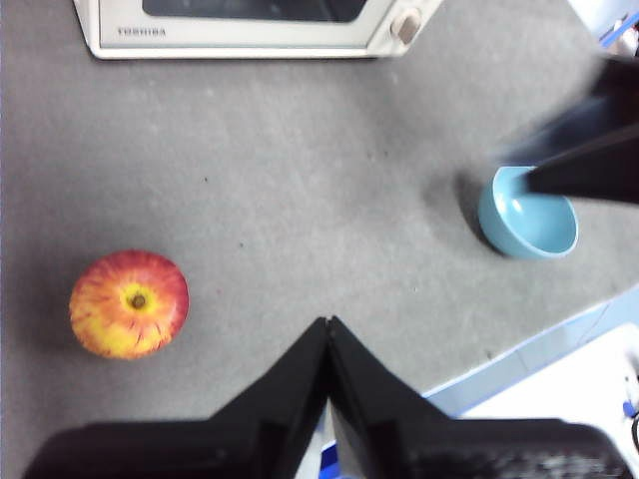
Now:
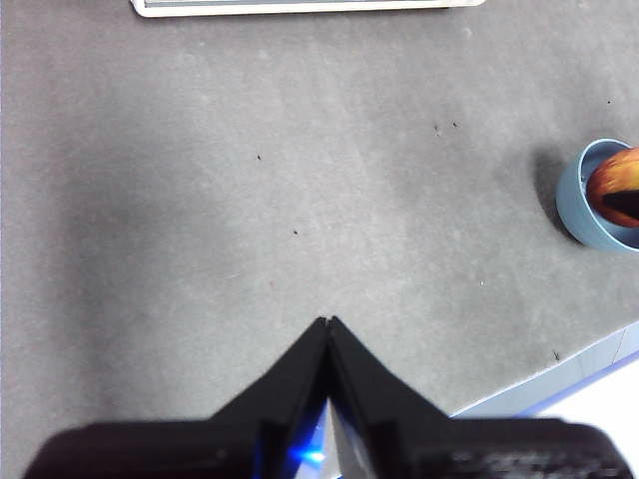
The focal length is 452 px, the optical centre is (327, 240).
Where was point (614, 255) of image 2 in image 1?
[534, 264]
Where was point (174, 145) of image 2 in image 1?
[125, 168]
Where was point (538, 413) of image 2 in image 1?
[475, 408]
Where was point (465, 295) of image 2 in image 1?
[402, 301]
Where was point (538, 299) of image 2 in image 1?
[469, 304]
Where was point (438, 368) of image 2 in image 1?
hidden
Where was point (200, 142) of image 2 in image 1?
[150, 165]
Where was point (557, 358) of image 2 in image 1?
[489, 357]
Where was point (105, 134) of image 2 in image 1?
[60, 158]
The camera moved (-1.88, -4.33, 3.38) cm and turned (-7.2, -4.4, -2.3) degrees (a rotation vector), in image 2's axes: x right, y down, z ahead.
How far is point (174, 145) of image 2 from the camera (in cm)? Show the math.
Same point in image 1: (125, 168)
Lens distortion: small
Corrected for the turn = (125, 168) rotated by (7.2, 4.4, 2.3) degrees = (164, 104)
Disparity in y = 104 - 145 = -41 px
Pixels from centre = 104 - 240 = -136 px
Depth = (focal length · move down - pixels from centre · move ahead) / disparity = (452 · (-4.33) - (-136) · 3.38) / (-41) = (-1957.16 - (-459.68)) / (-41) = -1497.48 / (-41) = 36.5 cm
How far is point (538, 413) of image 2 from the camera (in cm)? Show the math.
Same point in image 1: (475, 408)
Lens distortion: small
Corrected for the turn = (475, 408) rotated by (7.2, 4.4, 2.3) degrees = (502, 356)
Disparity in y = 356 - 413 = -57 px
Pixels from centre = 356 - 240 = 116 px
Depth = (focal length · move down - pixels from centre · move ahead) / disparity = (452 · (-4.33) - 116 · 3.38) / (-57) = (-1957.16 - 392.08) / (-57) = -2349.24 / (-57) = 41.2 cm
